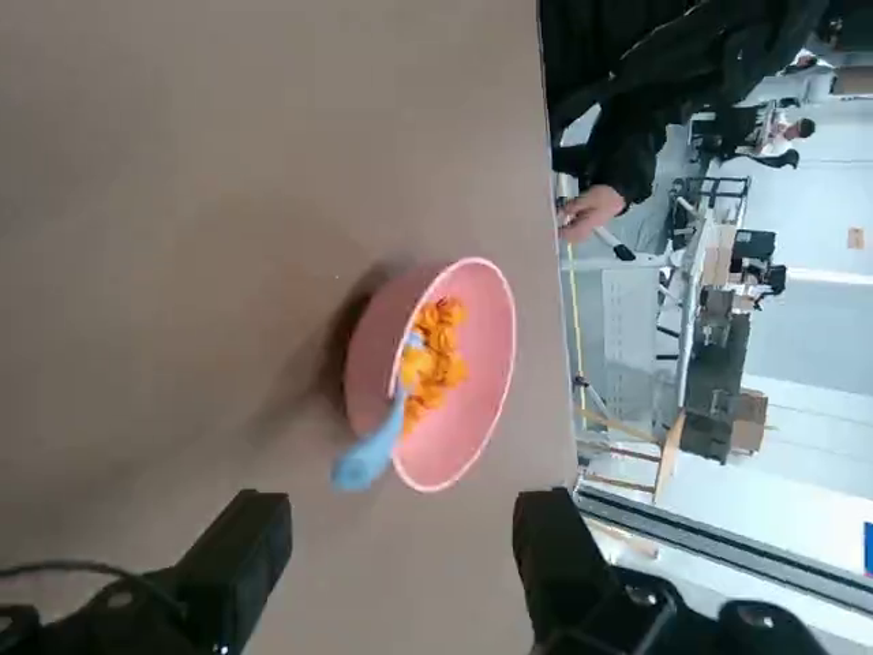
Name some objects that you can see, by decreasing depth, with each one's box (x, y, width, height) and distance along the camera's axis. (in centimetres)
- cardboard box: [731, 389, 37, 63]; 279.8 cm
- wooden chair: [578, 408, 107, 96]; 263.6 cm
- cardboard box: [701, 225, 36, 62]; 228.3 cm
- pink bowl: [345, 258, 171, 235]; 34.2 cm
- orange food piece: [400, 297, 68, 138]; 33.7 cm
- blue spoon: [331, 333, 93, 158]; 19.3 cm

